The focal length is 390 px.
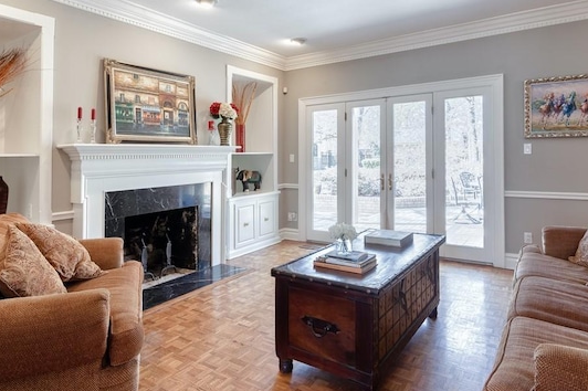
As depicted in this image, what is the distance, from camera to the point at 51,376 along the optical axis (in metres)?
1.52

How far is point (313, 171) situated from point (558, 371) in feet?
14.9

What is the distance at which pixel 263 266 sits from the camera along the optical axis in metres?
4.41

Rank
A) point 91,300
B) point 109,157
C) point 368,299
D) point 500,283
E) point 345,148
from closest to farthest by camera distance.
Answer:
point 91,300
point 368,299
point 109,157
point 500,283
point 345,148

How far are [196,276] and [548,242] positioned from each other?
305 cm

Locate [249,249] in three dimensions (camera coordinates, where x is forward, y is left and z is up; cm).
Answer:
(508, 58, -70)

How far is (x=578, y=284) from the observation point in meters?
2.28

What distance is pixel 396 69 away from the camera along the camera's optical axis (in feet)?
16.0

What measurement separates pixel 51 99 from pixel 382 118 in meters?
3.60

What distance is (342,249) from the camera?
2414 mm

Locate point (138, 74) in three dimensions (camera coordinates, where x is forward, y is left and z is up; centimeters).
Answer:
(364, 145, 113)

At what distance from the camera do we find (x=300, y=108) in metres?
5.64

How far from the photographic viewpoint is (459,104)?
178 inches

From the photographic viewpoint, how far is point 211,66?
14.8 ft

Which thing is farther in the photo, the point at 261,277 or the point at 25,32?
the point at 261,277

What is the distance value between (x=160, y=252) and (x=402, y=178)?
9.71 feet

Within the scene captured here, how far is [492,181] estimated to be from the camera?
436cm

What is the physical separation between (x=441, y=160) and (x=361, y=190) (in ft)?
3.48

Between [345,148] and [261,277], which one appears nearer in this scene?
[261,277]

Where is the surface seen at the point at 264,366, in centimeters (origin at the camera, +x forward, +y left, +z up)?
(226, 17, -98)

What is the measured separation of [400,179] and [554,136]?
1.59 meters

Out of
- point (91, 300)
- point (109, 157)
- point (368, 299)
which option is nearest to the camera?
point (91, 300)

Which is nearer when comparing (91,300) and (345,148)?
(91,300)
